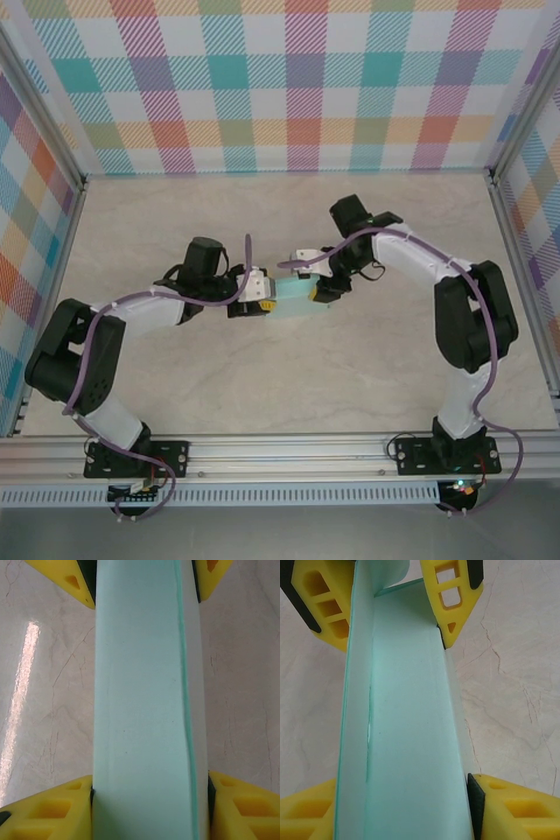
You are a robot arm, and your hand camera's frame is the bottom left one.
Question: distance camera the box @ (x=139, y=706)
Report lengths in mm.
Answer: around 77 millimetres

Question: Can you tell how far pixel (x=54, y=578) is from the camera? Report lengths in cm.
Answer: around 9.3 centimetres

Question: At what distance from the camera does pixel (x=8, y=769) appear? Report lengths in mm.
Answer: around 174 millimetres

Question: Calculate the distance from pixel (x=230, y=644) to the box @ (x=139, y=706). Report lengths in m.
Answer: around 0.149 metres

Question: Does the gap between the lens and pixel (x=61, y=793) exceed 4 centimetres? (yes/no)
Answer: yes

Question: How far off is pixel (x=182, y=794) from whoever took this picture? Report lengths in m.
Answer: around 0.070 metres

